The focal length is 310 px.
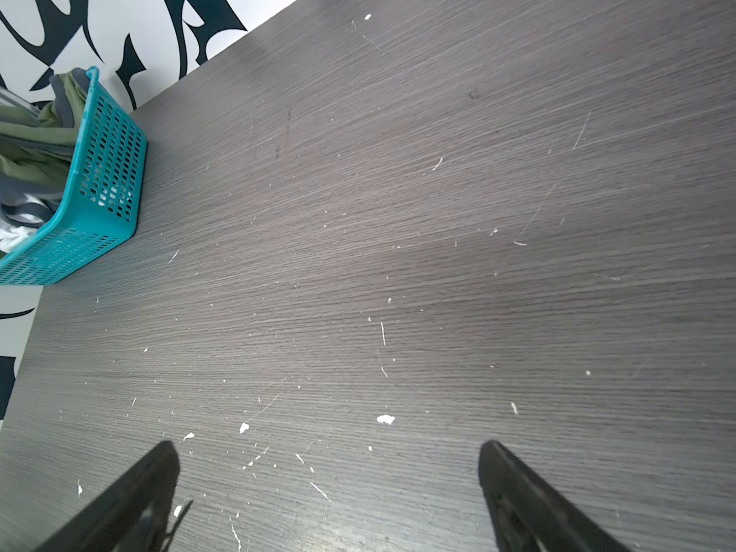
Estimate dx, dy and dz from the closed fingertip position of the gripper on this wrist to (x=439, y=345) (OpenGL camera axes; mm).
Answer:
(60, 6, -127)

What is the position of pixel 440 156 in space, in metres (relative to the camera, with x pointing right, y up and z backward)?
(0.057, 0.091, -0.260)

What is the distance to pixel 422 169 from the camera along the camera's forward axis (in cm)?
26.3

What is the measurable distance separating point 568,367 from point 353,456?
149 millimetres

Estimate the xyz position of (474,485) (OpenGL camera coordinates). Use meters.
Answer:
(0.062, -0.117, -0.191)

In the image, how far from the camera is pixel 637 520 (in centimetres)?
16.3

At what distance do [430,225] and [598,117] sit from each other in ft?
0.393

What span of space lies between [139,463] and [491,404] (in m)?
0.185

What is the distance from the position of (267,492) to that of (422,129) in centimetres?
31.3

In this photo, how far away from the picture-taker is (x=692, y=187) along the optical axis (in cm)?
19.0

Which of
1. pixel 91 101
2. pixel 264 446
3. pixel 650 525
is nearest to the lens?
pixel 650 525

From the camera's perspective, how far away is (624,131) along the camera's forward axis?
21.1cm

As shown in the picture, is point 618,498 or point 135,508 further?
point 618,498

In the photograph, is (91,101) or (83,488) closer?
(83,488)

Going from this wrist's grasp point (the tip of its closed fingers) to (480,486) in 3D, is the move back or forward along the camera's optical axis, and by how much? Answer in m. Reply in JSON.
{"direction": "forward", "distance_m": 0.093}

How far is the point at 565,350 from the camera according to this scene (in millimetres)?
192

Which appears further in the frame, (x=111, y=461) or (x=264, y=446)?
(x=111, y=461)

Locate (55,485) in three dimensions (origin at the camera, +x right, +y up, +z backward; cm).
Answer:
(-42.6, -26.8, -37.2)

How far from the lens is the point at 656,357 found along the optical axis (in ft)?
0.579

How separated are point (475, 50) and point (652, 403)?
0.864 ft

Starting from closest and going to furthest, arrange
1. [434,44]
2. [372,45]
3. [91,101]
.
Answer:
[434,44] < [372,45] < [91,101]

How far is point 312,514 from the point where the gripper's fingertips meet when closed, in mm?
177

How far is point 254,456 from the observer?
0.257m

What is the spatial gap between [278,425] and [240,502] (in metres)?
0.069

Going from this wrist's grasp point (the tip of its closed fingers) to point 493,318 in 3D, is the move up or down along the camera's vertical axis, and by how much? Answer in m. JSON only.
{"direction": "up", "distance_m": 0.025}

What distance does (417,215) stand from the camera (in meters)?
0.254

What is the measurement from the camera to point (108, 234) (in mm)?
407
